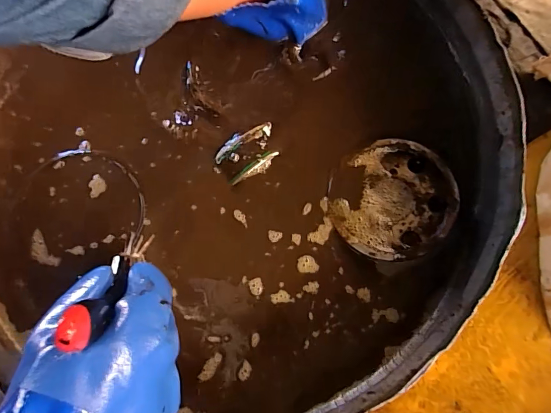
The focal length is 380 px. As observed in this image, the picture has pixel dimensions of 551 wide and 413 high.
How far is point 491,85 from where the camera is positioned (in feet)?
1.176

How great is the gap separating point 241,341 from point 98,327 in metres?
0.154

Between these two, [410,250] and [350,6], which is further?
[350,6]

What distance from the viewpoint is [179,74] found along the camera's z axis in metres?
0.415

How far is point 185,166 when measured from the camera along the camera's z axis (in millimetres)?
388

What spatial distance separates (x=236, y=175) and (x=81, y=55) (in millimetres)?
168

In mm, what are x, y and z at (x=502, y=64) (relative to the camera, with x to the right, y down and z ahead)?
(208, -130, 346)

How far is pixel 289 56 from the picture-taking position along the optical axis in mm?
410

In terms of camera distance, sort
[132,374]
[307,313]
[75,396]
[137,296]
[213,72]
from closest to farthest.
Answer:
[75,396]
[132,374]
[137,296]
[307,313]
[213,72]

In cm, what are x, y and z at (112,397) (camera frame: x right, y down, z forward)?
(-9.1, 10.6, 21.0)

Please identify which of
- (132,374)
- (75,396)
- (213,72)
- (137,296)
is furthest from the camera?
(213,72)

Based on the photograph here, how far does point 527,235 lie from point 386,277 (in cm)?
44.3

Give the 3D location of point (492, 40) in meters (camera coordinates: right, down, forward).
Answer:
(0.200, -0.154, 0.348)

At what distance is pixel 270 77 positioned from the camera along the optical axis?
411mm

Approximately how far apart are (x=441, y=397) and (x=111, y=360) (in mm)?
570

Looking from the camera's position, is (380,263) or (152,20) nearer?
(152,20)

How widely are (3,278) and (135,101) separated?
0.216m

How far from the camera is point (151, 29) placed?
10.80 inches

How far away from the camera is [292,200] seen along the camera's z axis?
382 mm

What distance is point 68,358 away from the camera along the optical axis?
0.704ft

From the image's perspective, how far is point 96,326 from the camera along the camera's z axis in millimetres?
229

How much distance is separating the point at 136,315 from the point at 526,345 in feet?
2.090

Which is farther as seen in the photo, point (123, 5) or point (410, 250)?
point (410, 250)
